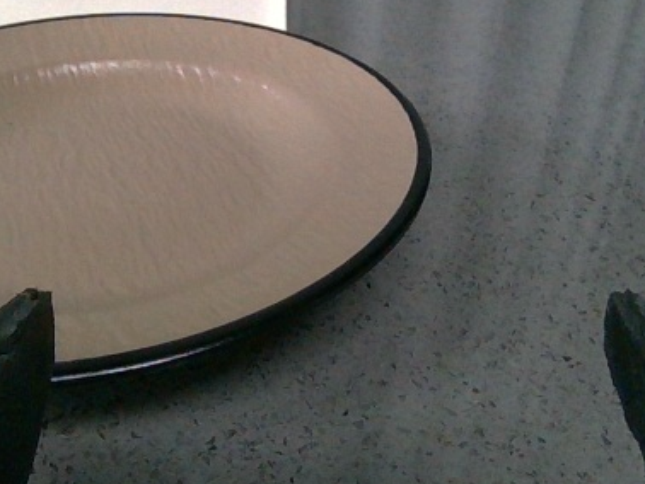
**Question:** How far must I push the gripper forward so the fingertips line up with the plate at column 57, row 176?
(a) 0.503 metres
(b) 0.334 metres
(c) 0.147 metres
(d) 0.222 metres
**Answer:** (c) 0.147 metres

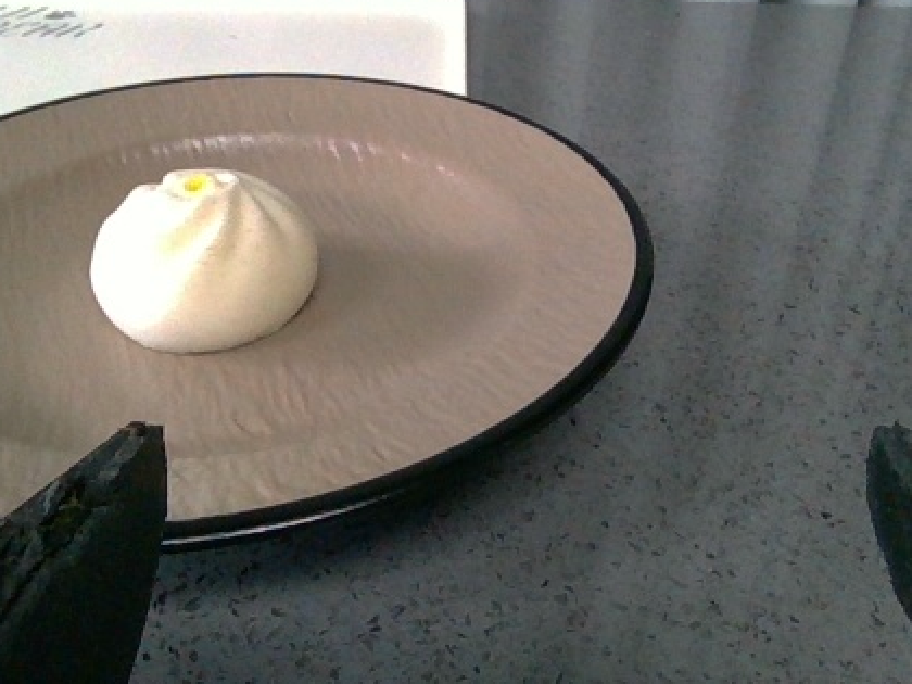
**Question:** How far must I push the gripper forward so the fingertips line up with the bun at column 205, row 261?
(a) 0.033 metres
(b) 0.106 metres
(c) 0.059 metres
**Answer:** (b) 0.106 metres

